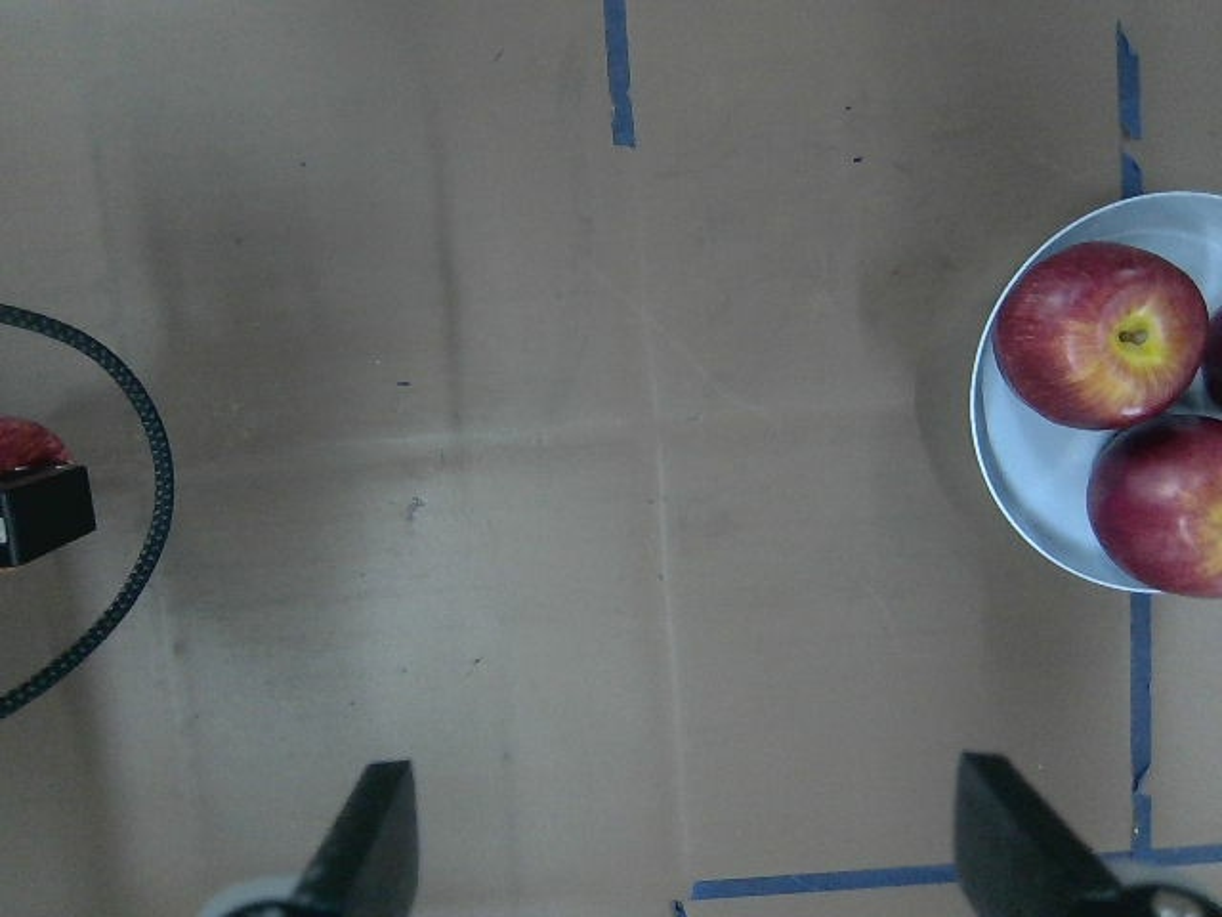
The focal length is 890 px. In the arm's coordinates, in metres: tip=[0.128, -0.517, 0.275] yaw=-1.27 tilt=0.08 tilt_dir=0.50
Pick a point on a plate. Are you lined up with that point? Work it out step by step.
Plate: pixel (1020, 476)
Spot straight below the gripper: (650, 556)
Error right in the image ≈ 0.174 m
Error up in the image ≈ 0.036 m
Image right, in the arm's axes = (cos(yaw), sin(yaw)) = (cos(-1.27), sin(-1.27)) = (0.296, -0.955)
Image up, in the arm's axes = (-sin(yaw), cos(yaw)) = (0.955, 0.296)
Move = error right · image right + error up · image up = 0.174 · (0.296, -0.955) + 0.036 · (0.955, 0.296) = (0.086, -0.156) m
Target = tip + move = (0.128, -0.517) + (0.086, -0.156) = (0.214, -0.673) m
Distance to move = √(0.086² + (-0.156)²) = 0.178 m
Lined up (within 0.02 m)? 0.178 ≥ 0.02, so no
